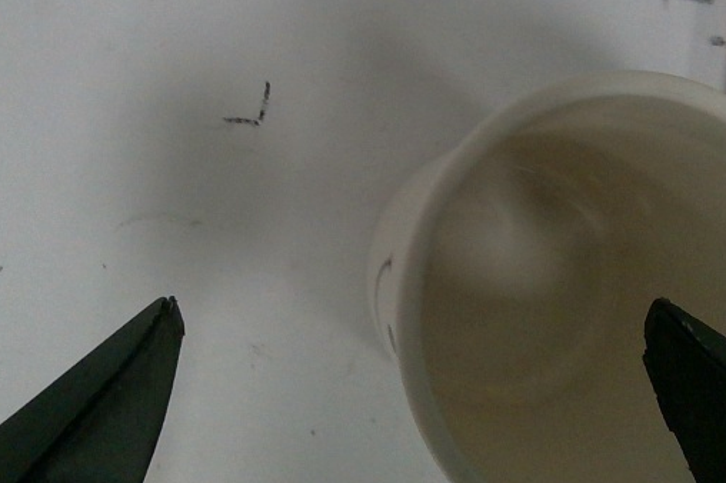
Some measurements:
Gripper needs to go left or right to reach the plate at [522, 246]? right
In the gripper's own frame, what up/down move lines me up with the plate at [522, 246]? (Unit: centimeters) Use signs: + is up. -4.1
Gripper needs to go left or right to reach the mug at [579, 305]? right
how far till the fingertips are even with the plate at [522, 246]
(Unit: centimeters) 7.2
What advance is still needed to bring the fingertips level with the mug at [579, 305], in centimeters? 6.2
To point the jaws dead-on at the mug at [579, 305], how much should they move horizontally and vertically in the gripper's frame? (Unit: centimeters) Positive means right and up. [6.6, -5.7]
